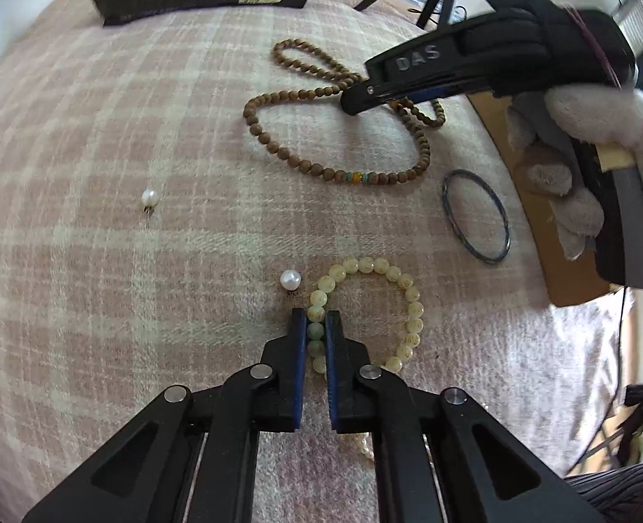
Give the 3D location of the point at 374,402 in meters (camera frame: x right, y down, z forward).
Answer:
(0.015, 0.041, 0.071)

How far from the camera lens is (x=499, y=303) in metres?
0.15

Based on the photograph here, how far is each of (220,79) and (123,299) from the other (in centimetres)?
14.4

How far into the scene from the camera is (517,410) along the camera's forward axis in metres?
0.14

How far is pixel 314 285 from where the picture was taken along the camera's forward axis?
122 millimetres

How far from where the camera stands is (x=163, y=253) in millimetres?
106

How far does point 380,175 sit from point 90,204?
157 millimetres

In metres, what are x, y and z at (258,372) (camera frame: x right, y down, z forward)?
(-0.019, 0.034, 0.079)

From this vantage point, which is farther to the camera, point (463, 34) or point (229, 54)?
point (229, 54)

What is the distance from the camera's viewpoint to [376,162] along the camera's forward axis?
0.506 ft

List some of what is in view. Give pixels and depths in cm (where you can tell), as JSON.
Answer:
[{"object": "pale yellow bead bracelet", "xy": [402, 284]}, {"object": "dark thin bangle", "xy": [476, 214]}, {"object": "loose pearl", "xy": [290, 279], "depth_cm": 11.7}]

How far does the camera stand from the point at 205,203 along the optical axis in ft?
0.39

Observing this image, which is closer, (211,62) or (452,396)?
(452,396)

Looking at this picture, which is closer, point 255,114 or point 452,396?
point 452,396

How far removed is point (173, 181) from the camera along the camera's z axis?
0.12 metres

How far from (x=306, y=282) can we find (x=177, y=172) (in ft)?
0.27

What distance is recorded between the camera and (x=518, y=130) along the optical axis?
0.320ft

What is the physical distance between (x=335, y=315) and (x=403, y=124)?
146 millimetres
